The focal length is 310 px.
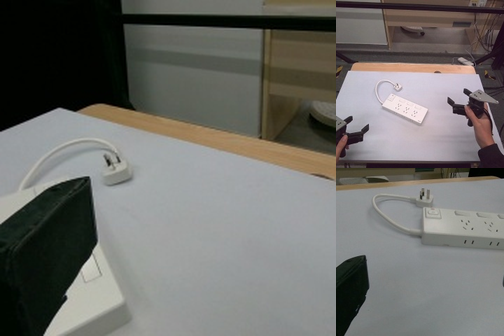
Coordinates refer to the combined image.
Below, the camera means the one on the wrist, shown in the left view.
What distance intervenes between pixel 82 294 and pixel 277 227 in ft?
0.64

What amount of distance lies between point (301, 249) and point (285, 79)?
1.29m

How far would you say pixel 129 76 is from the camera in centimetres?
185.9

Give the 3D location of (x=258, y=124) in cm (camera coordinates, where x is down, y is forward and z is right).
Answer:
(-23.0, 153.9, 47.1)

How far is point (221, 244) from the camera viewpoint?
30.1cm

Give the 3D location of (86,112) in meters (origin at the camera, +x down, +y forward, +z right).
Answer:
(-0.123, 0.706, -0.179)

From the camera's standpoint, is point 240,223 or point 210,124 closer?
point 240,223

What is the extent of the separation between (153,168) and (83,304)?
0.752 feet

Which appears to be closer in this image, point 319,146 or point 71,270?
point 71,270

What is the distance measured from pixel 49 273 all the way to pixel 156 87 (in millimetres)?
1791

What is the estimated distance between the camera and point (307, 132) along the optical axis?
5.680 feet

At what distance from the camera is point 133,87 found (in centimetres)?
188.8

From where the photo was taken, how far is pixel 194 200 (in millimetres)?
364

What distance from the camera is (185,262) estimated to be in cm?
28.8

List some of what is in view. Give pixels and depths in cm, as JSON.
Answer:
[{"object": "plug", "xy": [116, 170], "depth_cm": 40.8}, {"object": "power strip", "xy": [88, 294], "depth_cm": 24.6}]

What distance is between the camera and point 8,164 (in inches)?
19.76

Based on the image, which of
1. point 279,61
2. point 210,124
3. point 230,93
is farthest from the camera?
point 210,124

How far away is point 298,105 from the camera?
1.92 metres
